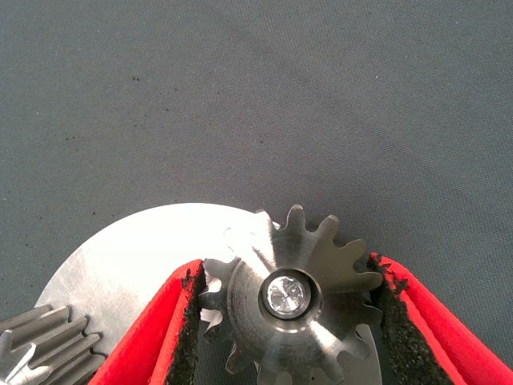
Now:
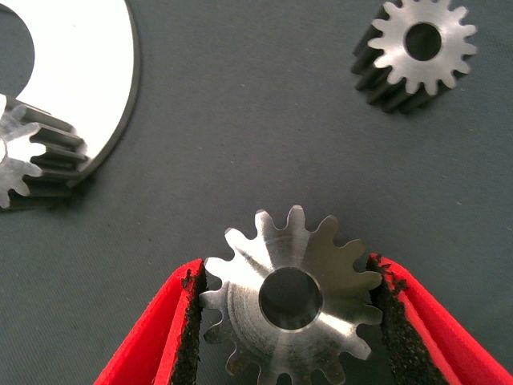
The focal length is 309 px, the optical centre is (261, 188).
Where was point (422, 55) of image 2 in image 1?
out of view
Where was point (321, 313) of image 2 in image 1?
moved
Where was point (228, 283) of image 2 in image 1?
moved
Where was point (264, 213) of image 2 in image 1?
moved
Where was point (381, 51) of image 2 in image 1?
out of view
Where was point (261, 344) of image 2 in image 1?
moved
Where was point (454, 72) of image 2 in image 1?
out of view
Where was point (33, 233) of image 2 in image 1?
out of view
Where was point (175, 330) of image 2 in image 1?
on the gripper
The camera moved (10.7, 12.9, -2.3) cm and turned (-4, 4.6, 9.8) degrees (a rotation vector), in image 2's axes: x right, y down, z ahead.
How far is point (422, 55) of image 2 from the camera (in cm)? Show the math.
Match in image 1: out of view, so can't triangulate
Depth by eye: about 12.8 cm
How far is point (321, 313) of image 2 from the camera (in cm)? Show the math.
Match in image 1: it moved, so can't triangulate
Depth by eye: about 7.7 cm
